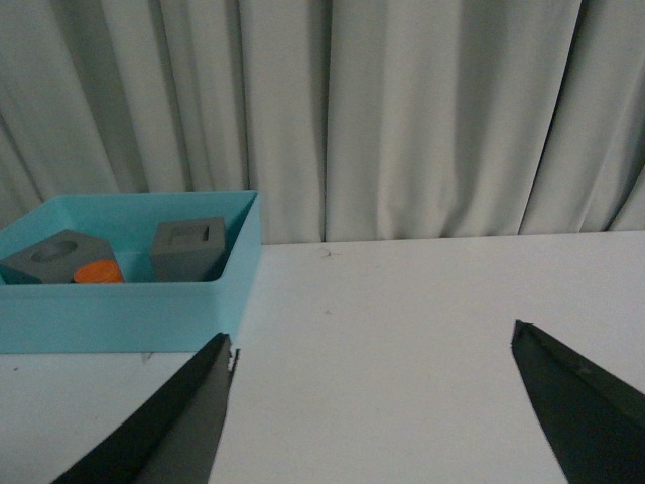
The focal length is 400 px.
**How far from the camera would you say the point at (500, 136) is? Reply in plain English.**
About 55.5 cm.

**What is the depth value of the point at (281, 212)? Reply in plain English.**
That's 61.5 cm.

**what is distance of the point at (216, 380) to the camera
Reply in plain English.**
About 8.7 cm from the camera.

